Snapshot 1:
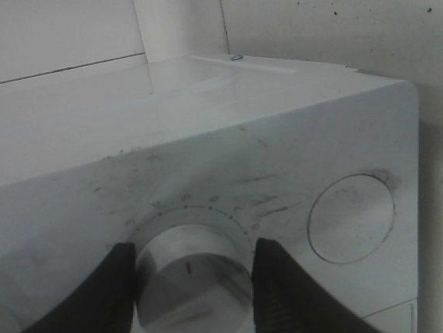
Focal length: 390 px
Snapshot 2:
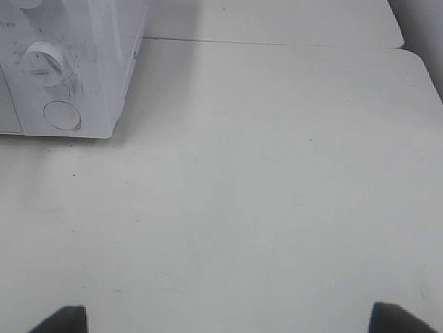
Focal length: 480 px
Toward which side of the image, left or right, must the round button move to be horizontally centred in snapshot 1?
Left.
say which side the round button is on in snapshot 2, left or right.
Left.
